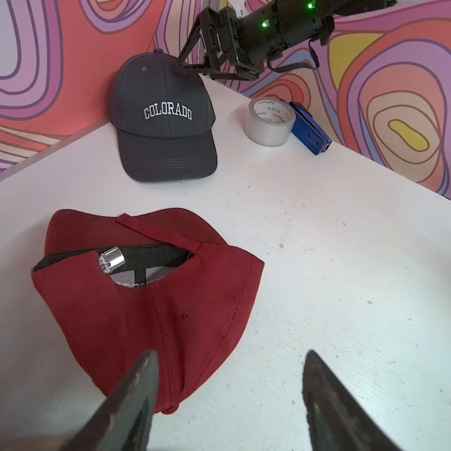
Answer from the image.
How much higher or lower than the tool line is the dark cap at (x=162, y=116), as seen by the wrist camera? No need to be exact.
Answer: 5 cm up
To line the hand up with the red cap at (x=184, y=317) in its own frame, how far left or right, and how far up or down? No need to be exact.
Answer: 4 cm to the left, 10 cm down
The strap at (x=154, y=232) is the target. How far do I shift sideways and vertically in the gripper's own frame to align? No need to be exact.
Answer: 9 cm to the left, 6 cm down
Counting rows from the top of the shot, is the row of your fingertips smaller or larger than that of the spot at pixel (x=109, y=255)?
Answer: larger
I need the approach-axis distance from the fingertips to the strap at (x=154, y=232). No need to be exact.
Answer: roughly 21 cm
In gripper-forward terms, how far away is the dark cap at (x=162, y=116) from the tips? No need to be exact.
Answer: roughly 38 cm
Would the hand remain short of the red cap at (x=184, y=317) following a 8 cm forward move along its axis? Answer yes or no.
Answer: yes
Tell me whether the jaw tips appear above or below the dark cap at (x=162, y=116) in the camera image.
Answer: below
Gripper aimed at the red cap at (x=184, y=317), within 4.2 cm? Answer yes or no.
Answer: no
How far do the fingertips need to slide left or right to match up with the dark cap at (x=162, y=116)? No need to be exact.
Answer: 11 cm to the left
